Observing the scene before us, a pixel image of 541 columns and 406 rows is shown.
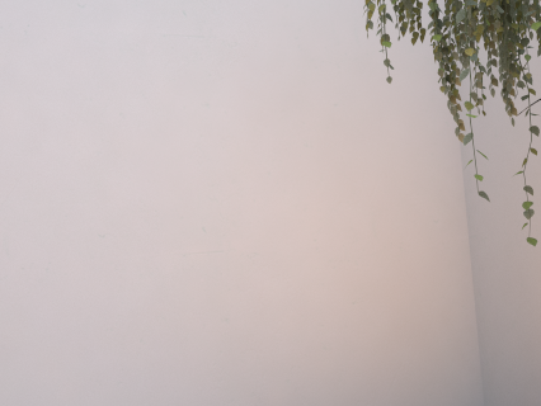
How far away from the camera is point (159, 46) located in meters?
4.47

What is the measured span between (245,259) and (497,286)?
3.90ft

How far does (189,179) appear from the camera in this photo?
4.44 metres

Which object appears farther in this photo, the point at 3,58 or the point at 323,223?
the point at 323,223

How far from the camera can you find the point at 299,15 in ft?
15.7

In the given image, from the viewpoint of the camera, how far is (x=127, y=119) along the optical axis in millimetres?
4366

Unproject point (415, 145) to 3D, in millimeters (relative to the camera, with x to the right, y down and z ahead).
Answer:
(665, -269, 4960)

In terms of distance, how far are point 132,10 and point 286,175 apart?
0.89 m

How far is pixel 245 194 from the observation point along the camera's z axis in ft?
14.9

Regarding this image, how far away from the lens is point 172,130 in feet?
14.6

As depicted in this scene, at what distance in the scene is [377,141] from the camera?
4.87 metres

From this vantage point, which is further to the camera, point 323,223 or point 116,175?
point 323,223

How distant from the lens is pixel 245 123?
4586mm

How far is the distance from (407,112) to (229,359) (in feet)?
4.68

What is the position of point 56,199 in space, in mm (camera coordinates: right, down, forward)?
(-769, -1, 4196)

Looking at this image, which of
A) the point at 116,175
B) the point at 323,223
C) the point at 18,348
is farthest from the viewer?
the point at 323,223

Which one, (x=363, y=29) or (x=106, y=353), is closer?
(x=106, y=353)

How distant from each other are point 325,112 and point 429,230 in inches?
28.8

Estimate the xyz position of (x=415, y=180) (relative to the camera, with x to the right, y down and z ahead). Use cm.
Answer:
(66, -10, 493)

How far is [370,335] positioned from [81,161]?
1419 millimetres

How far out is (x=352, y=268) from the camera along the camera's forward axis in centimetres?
471

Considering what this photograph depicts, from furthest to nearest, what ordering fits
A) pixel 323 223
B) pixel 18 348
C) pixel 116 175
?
pixel 323 223
pixel 116 175
pixel 18 348

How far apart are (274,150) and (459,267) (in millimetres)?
1062
